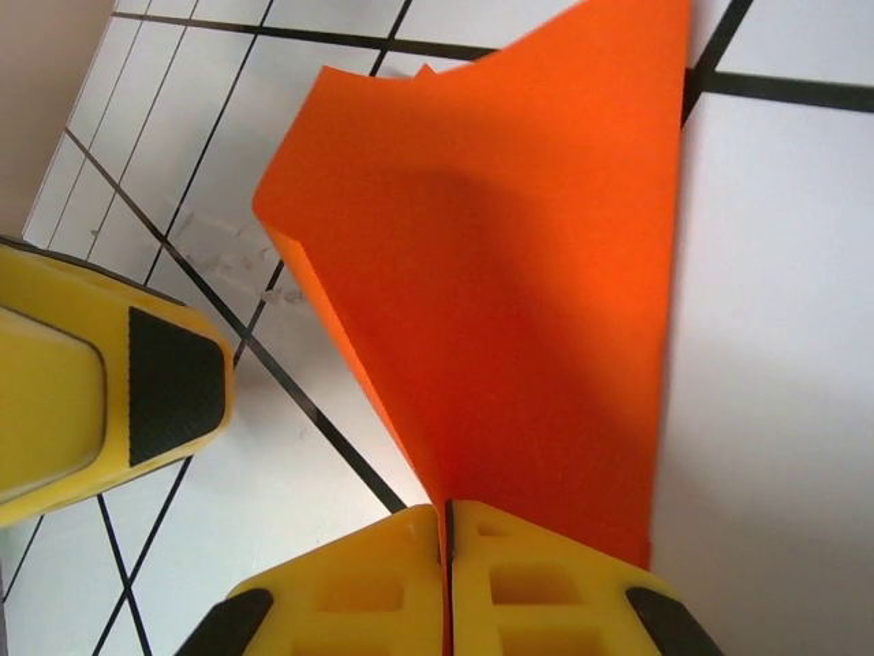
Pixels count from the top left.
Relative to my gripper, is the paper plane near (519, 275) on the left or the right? right
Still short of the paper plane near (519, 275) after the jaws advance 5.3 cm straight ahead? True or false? false
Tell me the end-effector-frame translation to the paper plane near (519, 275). 1.4 cm to the right; 3.5 cm up; 3.2 cm forward
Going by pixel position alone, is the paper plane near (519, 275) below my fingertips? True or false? false
